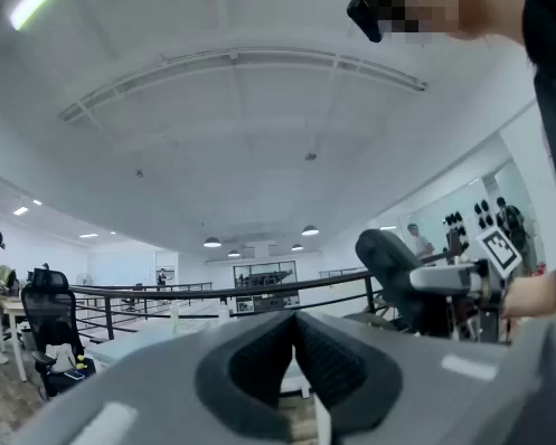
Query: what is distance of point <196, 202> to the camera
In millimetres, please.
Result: 5194 mm
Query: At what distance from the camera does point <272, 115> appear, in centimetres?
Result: 267.0 cm
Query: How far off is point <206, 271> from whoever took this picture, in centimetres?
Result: 741.5 cm
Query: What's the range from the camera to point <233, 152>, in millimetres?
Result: 3442 mm
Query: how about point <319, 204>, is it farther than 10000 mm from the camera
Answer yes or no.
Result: No
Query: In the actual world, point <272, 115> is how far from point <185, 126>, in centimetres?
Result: 156.8 cm
